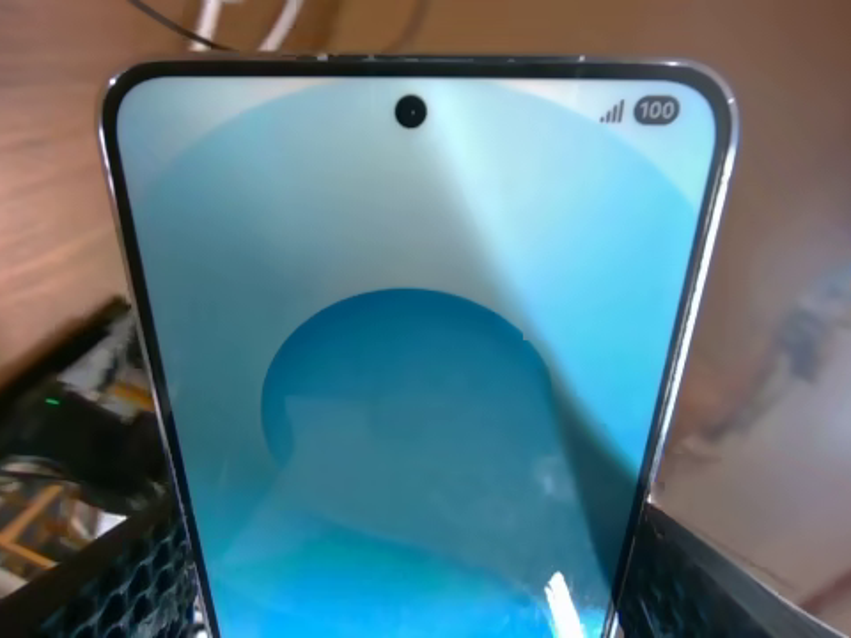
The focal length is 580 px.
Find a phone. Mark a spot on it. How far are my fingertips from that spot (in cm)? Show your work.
Where the fingertips would meet: at (404, 524), depth ≈ 9.5 cm
Phone: at (415, 224), depth ≈ 6.9 cm
Ahead = object depth − fingertip depth = 6.9 − 9.5 = -2.6 cm
Right of the fingertips ≈ 0.2 cm
Down from the fingertips ≈ -4.5 cm
Total distance = √(ahead² + right² + down²) = √((-2.6)² + 0.2² + (-4.5)²) = 5.2 cm
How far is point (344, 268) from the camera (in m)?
0.071
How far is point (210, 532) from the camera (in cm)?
8.7
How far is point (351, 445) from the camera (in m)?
0.081
